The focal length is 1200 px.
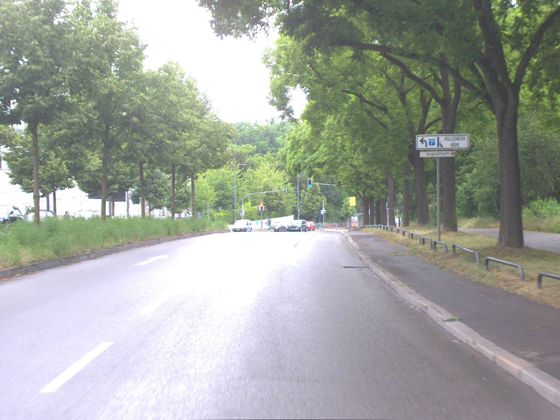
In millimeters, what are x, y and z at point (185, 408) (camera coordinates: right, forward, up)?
(-672, 8521, -1400)

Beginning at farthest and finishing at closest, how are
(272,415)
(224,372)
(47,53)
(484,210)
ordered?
(484,210) → (47,53) → (224,372) → (272,415)

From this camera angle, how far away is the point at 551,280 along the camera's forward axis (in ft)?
54.6

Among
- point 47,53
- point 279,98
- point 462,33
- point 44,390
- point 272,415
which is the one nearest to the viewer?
point 272,415

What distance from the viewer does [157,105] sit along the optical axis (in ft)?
123

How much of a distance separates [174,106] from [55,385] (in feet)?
101

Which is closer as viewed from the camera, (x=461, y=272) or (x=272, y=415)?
(x=272, y=415)

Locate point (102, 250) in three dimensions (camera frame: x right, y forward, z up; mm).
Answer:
(-4401, 29749, -1002)

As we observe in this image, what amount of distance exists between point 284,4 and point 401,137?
18919 mm

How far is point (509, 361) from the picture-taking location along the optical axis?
408 inches

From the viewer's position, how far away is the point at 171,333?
1299cm

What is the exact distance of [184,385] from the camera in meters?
9.48

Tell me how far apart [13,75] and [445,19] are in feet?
36.7

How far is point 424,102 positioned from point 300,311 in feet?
121

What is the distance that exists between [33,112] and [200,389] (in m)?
22.2

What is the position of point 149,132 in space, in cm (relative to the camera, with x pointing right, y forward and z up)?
(-421, 3877, 249)

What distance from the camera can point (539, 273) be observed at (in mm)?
18368

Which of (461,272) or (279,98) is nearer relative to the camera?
(461,272)

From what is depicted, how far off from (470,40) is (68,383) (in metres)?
13.2

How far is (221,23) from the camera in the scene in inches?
1089

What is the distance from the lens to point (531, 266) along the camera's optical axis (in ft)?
68.1

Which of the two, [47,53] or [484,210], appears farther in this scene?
[484,210]

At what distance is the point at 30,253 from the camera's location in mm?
23707
